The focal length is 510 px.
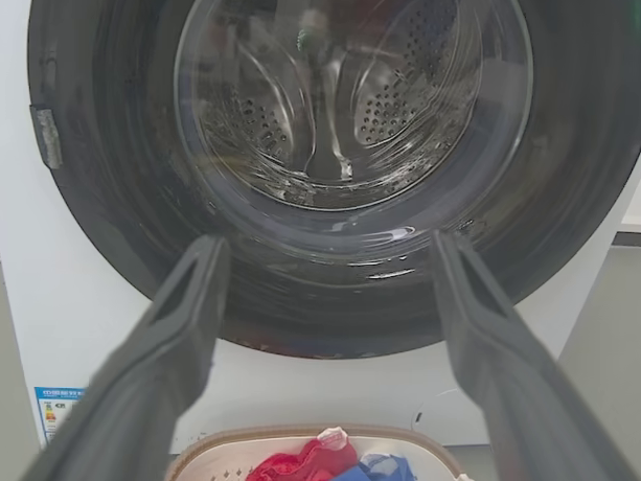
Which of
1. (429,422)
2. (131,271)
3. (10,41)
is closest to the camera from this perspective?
(10,41)

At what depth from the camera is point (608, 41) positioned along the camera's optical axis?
1.247 feet

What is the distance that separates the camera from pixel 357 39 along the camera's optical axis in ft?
1.450

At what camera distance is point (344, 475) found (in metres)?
0.539

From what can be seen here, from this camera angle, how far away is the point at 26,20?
376 millimetres

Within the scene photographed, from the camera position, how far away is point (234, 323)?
0.502 meters

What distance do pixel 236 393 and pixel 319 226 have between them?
0.223 metres

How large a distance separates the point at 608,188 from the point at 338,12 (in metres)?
0.287

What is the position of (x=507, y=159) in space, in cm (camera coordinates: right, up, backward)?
(17.4, 7.5, -46.6)

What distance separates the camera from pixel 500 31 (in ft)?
1.351

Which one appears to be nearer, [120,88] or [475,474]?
[120,88]

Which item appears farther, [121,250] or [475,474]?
[475,474]

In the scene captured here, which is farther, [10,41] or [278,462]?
[278,462]

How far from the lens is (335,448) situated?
0.546 m

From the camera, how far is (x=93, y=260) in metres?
0.492

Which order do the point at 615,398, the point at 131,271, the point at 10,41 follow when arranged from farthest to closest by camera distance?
the point at 615,398 → the point at 131,271 → the point at 10,41

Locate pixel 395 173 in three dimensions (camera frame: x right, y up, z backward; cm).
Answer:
(7.7, 6.9, -52.1)

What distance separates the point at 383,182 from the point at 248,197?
0.138m

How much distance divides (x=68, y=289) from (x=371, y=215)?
30.5 cm

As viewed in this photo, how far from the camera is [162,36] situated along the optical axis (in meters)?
0.397

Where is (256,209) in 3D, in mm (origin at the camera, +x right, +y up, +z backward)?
(-63, 30, -506)

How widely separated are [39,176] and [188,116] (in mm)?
134

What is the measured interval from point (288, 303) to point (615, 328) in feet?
2.681
